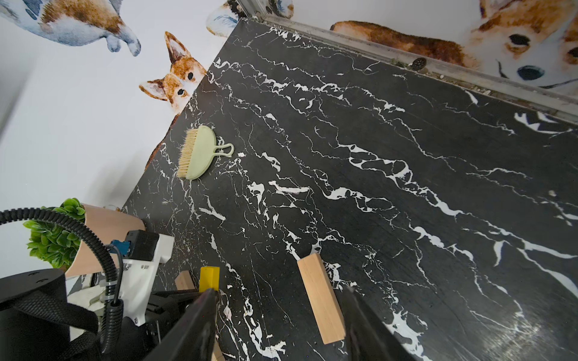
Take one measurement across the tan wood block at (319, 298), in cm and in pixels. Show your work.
True size: about 3.2 cm
Opposite edges: (310, 302), (334, 294)
Apparent size = sqrt((334 - 310)^2 + (302 - 294)^2) = 25 px
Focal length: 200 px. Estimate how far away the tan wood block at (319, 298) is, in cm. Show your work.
Distance = focal length * true size / apparent size = 200 * 3.2 / 25 = 25.6 cm
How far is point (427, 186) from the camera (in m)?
0.228
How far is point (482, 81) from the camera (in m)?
0.265
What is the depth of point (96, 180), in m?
0.542
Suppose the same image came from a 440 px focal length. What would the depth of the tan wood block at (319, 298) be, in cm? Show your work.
Distance = focal length * true size / apparent size = 440 * 3.2 / 25 = 56.3 cm
